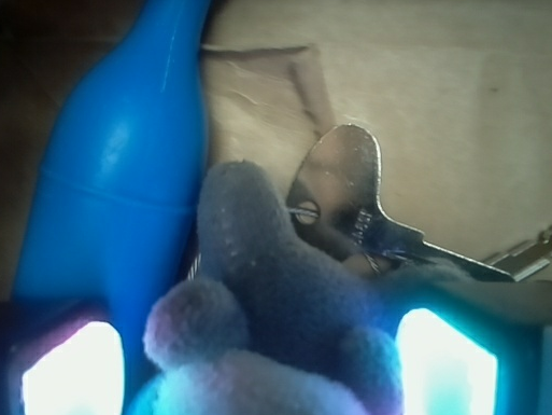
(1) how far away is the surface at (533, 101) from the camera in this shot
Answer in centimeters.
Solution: around 8.0 centimeters
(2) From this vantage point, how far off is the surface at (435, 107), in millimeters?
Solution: around 82 millimeters
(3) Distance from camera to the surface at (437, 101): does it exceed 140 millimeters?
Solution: no
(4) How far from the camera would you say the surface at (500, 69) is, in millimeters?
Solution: around 81 millimeters
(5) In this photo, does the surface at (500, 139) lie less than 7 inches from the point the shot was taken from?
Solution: yes
